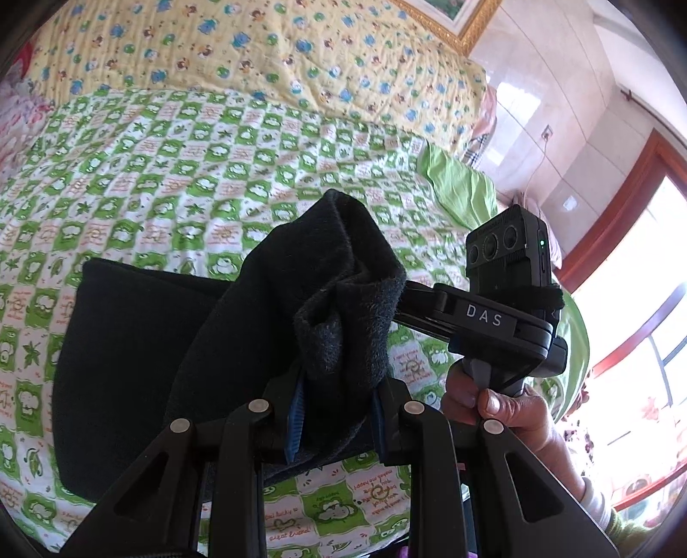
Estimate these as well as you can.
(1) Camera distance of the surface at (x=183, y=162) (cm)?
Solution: ~31.4 cm.
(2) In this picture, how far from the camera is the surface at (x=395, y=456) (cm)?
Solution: ~6.6 cm.
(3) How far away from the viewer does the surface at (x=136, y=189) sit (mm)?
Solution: ~252 mm.
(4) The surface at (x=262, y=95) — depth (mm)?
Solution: ~429 mm.
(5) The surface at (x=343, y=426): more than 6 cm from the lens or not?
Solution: Yes.
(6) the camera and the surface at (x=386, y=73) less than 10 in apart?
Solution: No.
